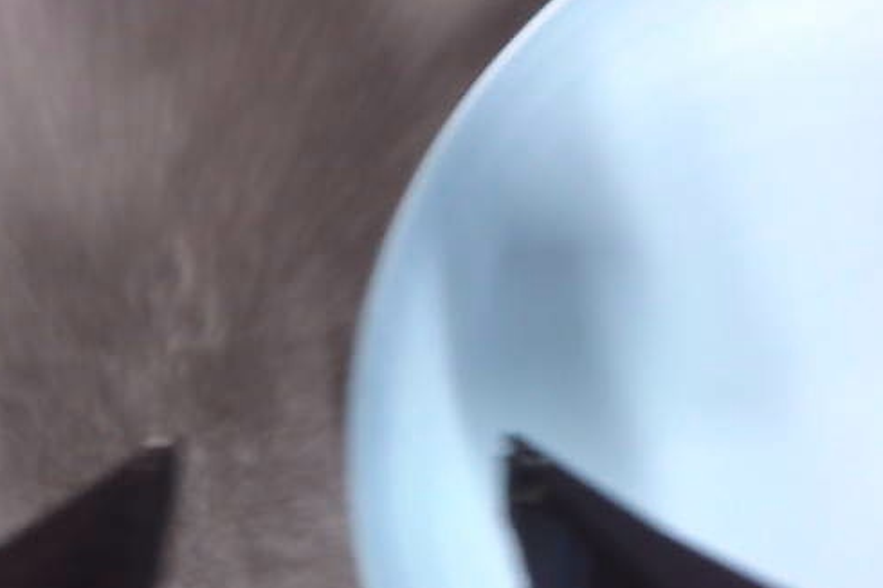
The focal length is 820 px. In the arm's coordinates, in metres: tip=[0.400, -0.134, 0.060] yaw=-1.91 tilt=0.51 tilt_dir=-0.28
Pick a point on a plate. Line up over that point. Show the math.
Plate: at (669, 280)
Where the gripper would land: (344, 458)
Offset right in the picture: about 0.067 m
Offset up in the picture: about 0.035 m
Picture right, in the arm's axes = (cos(yaw), sin(yaw)) = (cos(-1.91), sin(-1.91)) = (-0.333, -0.943)
Picture up, in the arm's axes = (-sin(yaw), cos(yaw)) = (0.943, -0.333)
Move = offset right * picture right + offset up * picture up = 0.067 * (-0.333, -0.943) + 0.035 * (0.943, -0.333) = (0.011, -0.075) m
Target = tip + move = (0.400, -0.134) + (0.011, -0.075) = (0.411, -0.209) m
Distance to move = sqrt(0.011^2 + (-0.075)^2) = 0.076 m
Lined up before moving (within 0.02 m)? 0.076 >= 0.02, so no
